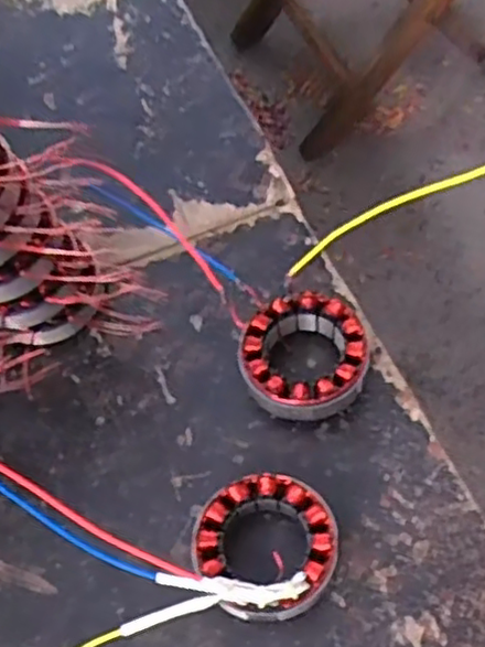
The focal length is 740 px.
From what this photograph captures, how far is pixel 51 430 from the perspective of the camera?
0.524 meters

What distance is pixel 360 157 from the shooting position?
53.36 inches

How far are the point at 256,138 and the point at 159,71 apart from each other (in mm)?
121

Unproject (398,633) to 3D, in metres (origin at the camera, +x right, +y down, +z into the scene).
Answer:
(0.097, 0.192, 0.427)

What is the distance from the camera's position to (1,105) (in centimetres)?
71.4

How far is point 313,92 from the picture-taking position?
1443 mm

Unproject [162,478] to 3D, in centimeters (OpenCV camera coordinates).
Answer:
(-5.4, 10.9, 49.9)

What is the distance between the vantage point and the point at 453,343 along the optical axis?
1151mm

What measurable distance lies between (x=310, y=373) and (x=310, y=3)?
107.4 centimetres

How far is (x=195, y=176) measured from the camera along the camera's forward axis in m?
0.635

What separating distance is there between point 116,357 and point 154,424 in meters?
0.063

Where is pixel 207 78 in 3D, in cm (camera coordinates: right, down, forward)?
(-2.7, -20.4, 69.0)

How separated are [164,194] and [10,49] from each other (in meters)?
0.231

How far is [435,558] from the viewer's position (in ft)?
1.477

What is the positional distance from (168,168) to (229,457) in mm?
263

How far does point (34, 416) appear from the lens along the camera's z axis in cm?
53.1

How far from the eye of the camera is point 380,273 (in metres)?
1.227
